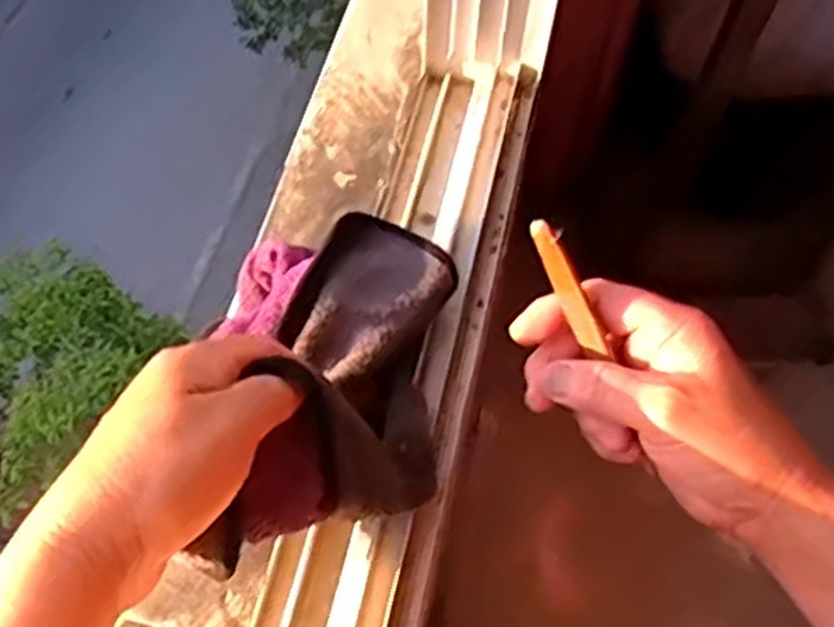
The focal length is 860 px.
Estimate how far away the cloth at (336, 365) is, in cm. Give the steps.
Endpoints: (350, 211), (231, 574)
Physical size ~ 18.1 cm
Apparent size = sqrt((350 - 231)**2 + (574 - 211)**2) = 382 px
Depth = focal length * physical size / apparent size = 860 * 18.1 / 382 = 40.7 cm
